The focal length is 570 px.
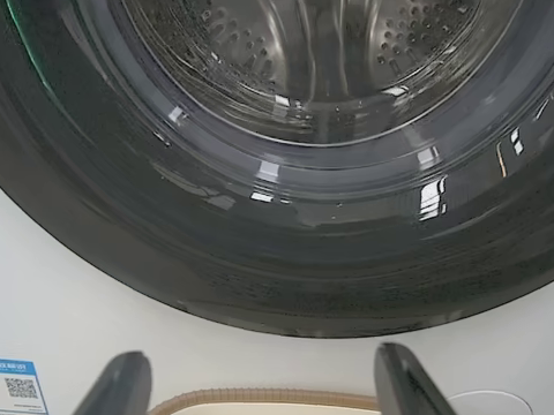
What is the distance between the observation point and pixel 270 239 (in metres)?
0.380

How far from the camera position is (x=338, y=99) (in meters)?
0.402

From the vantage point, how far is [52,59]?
336mm

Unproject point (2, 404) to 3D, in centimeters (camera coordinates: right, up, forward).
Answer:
(-25.3, -18.2, 50.7)

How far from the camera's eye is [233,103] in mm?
395

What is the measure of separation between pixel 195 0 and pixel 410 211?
7.57 inches

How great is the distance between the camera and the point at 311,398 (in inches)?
18.52

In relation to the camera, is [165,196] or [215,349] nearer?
[165,196]

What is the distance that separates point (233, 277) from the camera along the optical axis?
15.21 inches

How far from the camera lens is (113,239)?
374mm

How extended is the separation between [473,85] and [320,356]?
24.4 centimetres

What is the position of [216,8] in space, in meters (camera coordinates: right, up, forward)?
(-0.039, 0.124, 0.373)

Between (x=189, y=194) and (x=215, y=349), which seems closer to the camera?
(x=189, y=194)

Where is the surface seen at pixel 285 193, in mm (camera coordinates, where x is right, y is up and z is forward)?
(5, 9, 394)

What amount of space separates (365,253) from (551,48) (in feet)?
0.544

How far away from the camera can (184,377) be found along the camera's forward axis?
1.594ft

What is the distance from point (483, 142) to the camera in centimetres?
38.3

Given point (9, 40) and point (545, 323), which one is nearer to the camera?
point (9, 40)

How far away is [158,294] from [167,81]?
0.144 metres

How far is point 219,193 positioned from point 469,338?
0.243 metres

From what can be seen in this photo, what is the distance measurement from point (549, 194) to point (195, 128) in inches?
8.99
